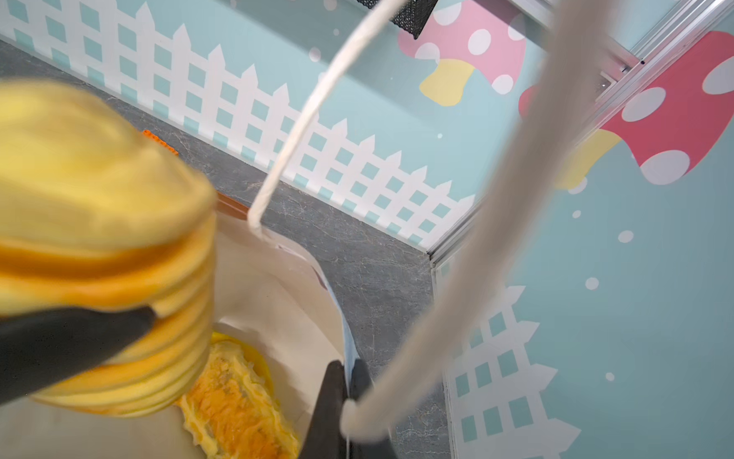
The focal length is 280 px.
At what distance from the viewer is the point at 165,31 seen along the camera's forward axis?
435 millimetres

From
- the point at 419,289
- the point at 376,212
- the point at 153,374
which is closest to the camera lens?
the point at 153,374

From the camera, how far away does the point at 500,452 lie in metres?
0.398

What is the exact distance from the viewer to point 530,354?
41.2 centimetres

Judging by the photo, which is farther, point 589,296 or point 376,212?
point 376,212

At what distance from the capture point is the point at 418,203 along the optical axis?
617mm

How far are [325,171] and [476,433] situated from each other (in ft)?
1.620

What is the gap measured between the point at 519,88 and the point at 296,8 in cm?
37.1

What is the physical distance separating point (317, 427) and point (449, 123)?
516 millimetres

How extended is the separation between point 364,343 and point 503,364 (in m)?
0.211

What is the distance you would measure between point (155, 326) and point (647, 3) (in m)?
0.610

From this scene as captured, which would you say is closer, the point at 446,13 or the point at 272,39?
the point at 446,13

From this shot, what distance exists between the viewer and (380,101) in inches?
19.27

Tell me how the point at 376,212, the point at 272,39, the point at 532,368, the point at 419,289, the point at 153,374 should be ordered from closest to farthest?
1. the point at 153,374
2. the point at 532,368
3. the point at 272,39
4. the point at 419,289
5. the point at 376,212

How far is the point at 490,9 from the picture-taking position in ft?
1.316

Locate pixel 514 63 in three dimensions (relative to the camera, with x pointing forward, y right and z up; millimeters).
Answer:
(441, 225, 240)

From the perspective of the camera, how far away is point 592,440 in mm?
317

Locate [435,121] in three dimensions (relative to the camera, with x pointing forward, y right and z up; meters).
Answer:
(0.505, 0.120, 0.182)

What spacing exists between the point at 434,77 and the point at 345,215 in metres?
0.288

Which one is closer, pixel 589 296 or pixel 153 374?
pixel 153 374

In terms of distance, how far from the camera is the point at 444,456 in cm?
39.7

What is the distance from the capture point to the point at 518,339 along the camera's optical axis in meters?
0.437

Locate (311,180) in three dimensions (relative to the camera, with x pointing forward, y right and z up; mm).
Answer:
(600, -123, 101)
